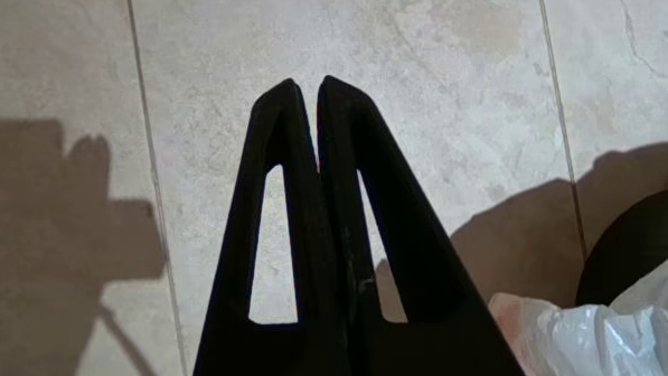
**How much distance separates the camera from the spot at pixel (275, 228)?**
Roughly 21.1 inches.

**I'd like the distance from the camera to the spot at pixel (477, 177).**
The spot at pixel (477, 177) sits about 21.6 inches away.

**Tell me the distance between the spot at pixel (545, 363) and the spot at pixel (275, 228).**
I get 9.6 inches.

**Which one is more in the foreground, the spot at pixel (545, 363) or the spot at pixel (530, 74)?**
Looks like the spot at pixel (545, 363).

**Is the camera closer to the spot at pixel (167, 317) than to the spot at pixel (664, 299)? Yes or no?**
No.

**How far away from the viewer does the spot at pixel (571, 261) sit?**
22.1 inches from the camera.

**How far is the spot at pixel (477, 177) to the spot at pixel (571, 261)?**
Just about 3.6 inches.

